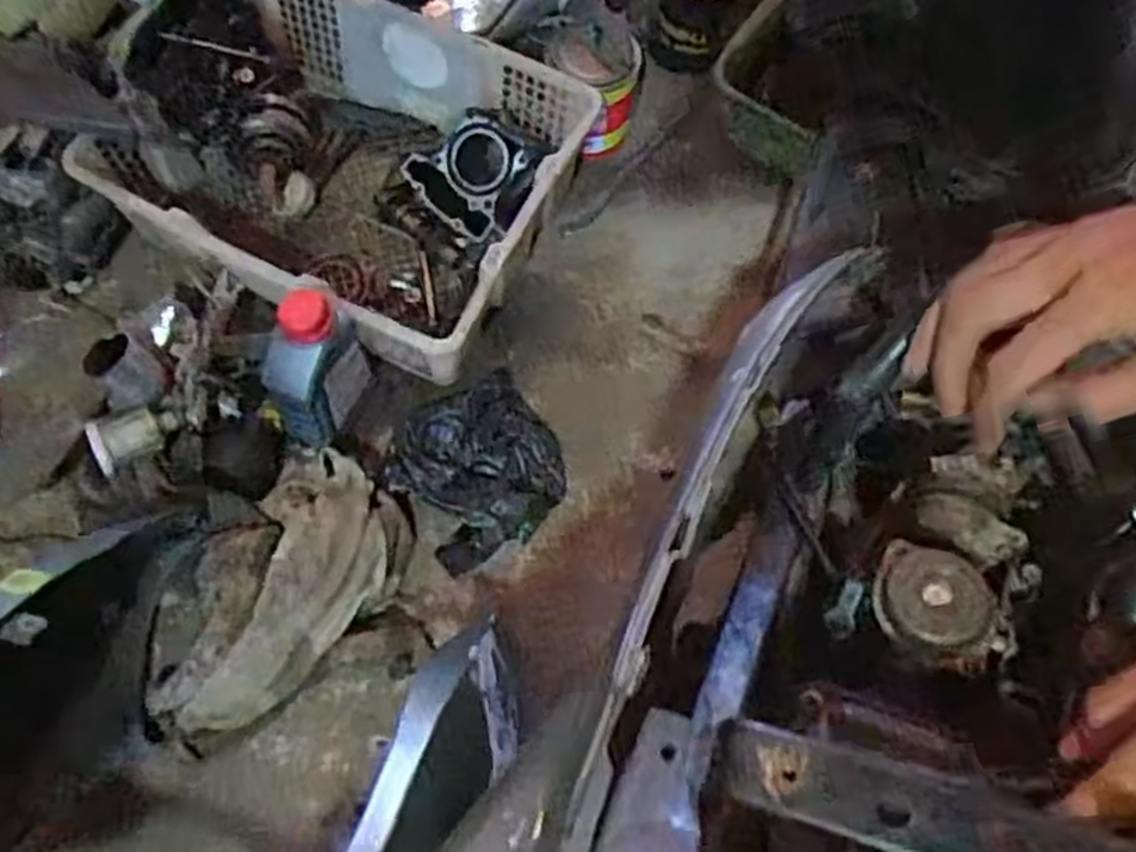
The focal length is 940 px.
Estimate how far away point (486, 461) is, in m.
0.95
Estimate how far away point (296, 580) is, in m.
0.84
